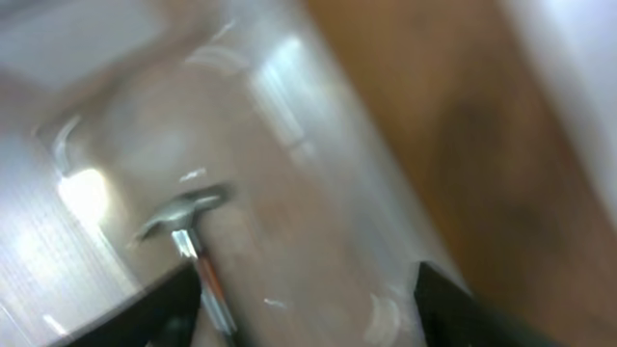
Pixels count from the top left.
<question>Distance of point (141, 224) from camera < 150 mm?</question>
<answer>No.</answer>
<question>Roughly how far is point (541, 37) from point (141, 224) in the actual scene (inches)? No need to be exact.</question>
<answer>16 in.</answer>
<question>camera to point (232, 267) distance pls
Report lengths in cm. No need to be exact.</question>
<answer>25 cm.</answer>
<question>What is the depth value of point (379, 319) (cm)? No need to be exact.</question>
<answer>27 cm.</answer>
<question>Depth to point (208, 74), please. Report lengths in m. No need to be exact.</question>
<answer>0.25 m.</answer>
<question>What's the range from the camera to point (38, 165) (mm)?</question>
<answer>224 mm.</answer>
